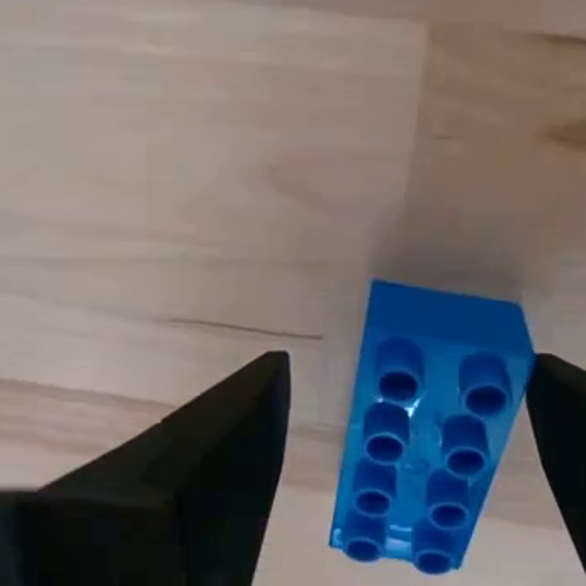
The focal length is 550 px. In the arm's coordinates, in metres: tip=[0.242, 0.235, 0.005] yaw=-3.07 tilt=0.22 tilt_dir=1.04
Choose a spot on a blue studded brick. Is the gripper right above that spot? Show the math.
Blue studded brick: at (433, 425)
Spot straight below the gripper: (414, 368)
Error right in the picture ≈ 0.005 m
Error up in the picture ≈ -0.006 m
Picture right, in the arm's axes = (cos(yaw), sin(yaw)) = (cos(-3.07), sin(-3.07)) = (-0.997, -0.072)
Picture up, in the arm's axes = (-sin(yaw), cos(yaw)) = (0.072, -0.997)
Move = error right × picture right + error up × picture up = 0.005 × (-0.997, -0.072) + (-0.006) × (0.072, -0.997) = (-0.005, 0.006) m
New position = tip + move = (0.242, 0.235) + (-0.005, 0.006) = (0.237, 0.241) m
Distance to move = √((-0.005)² + 0.006²) = 0.008 m
Lined up (within 0.02 m)? 0.008 < 0.02, so yes
